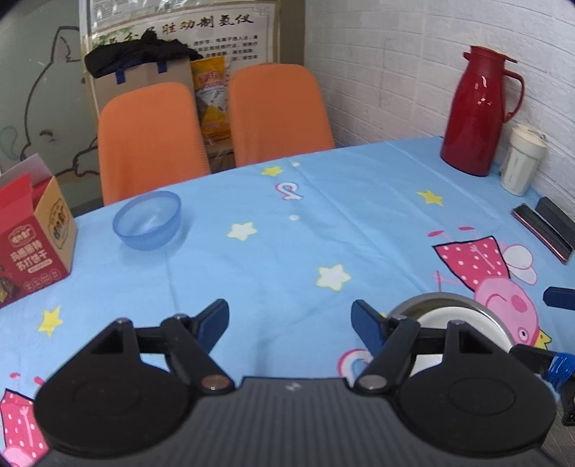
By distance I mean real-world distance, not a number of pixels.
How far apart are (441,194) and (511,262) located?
0.18m

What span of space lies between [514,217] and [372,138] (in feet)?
2.19

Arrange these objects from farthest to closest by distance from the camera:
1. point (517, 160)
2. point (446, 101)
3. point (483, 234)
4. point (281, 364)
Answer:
1. point (446, 101)
2. point (517, 160)
3. point (483, 234)
4. point (281, 364)

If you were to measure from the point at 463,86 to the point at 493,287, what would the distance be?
431mm

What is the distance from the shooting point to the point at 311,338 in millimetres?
234

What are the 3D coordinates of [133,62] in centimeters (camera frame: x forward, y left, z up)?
(72.0, 62.9, 68.1)

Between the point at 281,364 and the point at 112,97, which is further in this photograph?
the point at 112,97

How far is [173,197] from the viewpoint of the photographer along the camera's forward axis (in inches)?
13.28

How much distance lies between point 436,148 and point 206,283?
619mm

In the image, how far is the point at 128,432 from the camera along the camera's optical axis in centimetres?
3.6

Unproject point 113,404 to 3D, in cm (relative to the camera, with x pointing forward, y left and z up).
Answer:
(4.2, 4.3, -3.9)

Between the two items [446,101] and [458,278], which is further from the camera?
[446,101]

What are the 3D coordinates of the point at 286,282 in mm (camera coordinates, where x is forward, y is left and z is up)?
(283, 10, -46)

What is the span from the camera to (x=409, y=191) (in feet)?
1.40

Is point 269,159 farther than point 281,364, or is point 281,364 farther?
point 269,159

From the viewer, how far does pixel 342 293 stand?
0.27 metres

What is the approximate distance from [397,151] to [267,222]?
37.5cm

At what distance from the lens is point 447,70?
536 millimetres

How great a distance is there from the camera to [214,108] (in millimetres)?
1042

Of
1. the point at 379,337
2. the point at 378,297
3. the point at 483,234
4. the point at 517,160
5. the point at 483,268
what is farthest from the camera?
the point at 517,160

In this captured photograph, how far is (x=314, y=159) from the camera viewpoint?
0.51 metres

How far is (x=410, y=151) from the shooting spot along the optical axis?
55.7cm

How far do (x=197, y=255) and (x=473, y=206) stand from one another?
45.3 centimetres
